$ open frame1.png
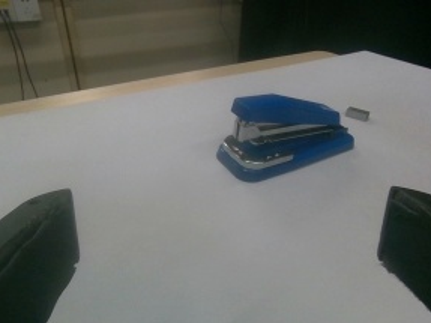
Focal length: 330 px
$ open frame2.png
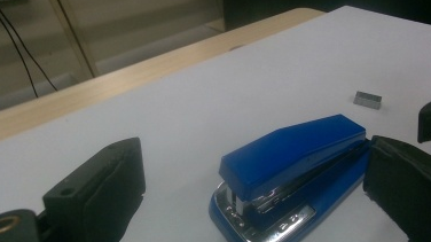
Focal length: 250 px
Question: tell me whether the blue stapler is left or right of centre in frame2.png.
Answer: Right.

